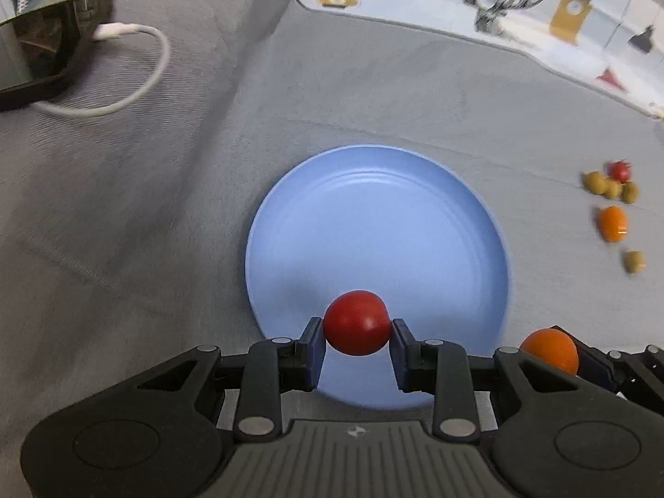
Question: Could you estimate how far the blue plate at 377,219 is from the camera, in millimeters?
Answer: Roughly 261 mm from the viewpoint.

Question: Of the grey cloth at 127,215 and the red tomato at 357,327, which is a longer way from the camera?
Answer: The grey cloth is further away.

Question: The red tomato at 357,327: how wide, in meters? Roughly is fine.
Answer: I'd put it at 0.03 m.

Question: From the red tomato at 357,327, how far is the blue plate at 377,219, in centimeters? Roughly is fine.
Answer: About 14 cm.

